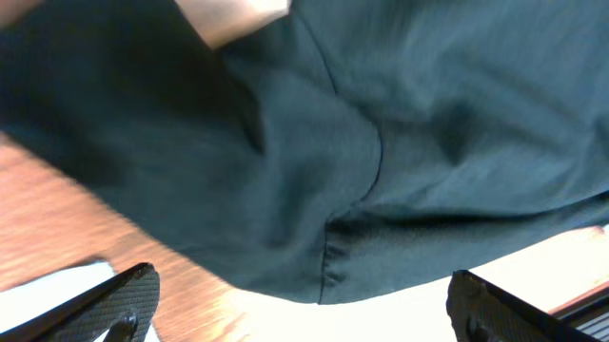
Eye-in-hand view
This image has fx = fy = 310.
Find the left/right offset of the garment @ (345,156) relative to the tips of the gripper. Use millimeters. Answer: That's 22 mm right.
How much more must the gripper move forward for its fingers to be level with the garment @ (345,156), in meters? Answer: 0.078 m more.
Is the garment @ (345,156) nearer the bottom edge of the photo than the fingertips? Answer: No.
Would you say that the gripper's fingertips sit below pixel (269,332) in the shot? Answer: No.
